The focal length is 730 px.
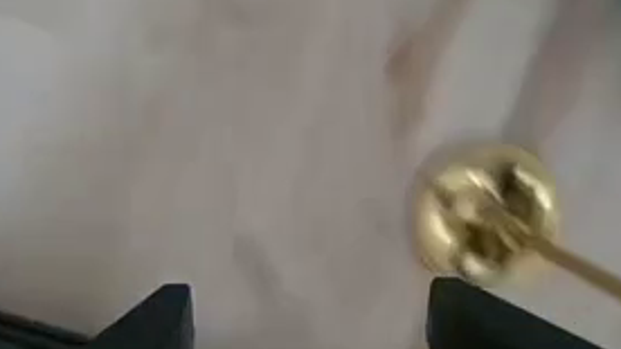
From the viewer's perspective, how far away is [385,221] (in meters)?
0.33

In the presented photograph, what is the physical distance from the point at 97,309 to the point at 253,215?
0.261 feet

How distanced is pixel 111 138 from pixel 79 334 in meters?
0.09

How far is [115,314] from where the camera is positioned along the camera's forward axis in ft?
1.03

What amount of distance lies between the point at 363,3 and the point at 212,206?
0.11m

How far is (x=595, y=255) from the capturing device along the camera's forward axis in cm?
36.0

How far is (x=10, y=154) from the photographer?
29.0 centimetres

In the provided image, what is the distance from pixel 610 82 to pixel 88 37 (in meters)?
0.23

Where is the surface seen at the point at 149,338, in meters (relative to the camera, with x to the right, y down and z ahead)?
(-0.019, 0.019, 0.082)

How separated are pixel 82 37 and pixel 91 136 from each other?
4.1 centimetres

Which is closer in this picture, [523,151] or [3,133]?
[3,133]

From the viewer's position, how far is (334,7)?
1.010ft

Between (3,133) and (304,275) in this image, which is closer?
(3,133)

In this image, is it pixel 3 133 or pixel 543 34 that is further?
pixel 543 34

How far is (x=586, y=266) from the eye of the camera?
359 millimetres

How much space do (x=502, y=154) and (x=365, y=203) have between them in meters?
0.07

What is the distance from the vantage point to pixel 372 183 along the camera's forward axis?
32.7cm

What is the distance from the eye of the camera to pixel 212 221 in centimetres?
31.5

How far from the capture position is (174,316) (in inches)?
3.55

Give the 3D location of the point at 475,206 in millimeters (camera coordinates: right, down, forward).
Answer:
(73, 14, 339)

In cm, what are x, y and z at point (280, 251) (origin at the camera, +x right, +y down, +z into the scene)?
(-1.5, 3.4, 32.4)
